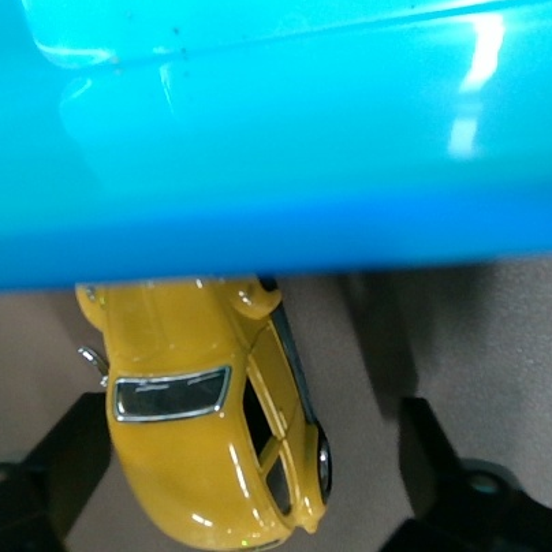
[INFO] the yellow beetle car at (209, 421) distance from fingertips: 4.8 cm
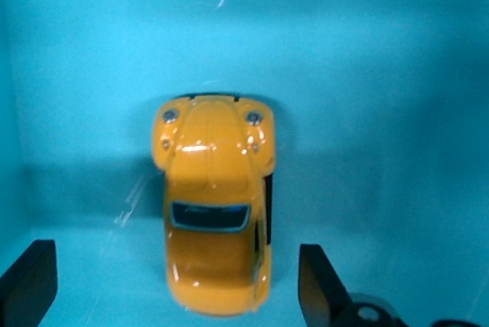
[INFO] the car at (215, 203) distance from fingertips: 3.2 cm
